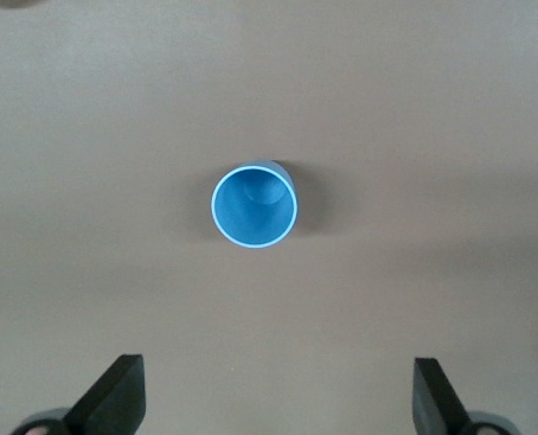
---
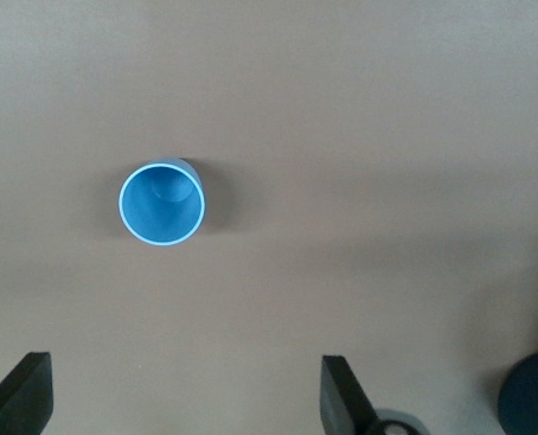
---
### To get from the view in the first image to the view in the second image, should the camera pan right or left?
right

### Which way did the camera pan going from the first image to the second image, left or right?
right

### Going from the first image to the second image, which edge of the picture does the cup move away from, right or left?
right

